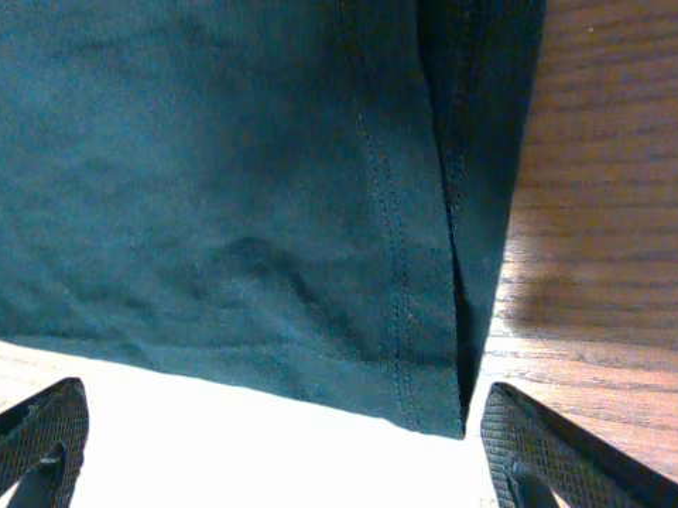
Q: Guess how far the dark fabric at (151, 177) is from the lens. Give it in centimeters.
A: 13.1 centimeters
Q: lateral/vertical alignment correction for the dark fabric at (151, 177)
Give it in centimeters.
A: left 3.8 centimeters, then up 3.6 centimeters
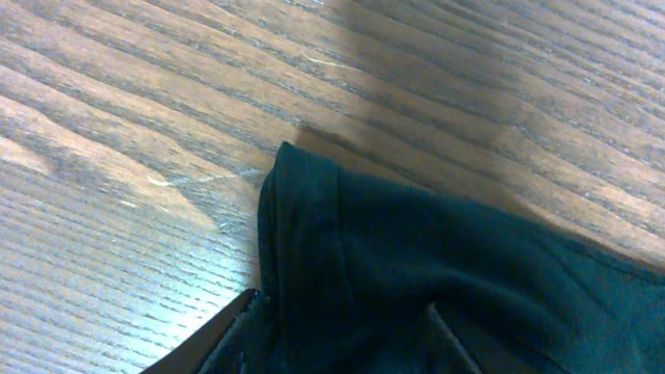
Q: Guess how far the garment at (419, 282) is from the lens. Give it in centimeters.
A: 11.4 centimeters
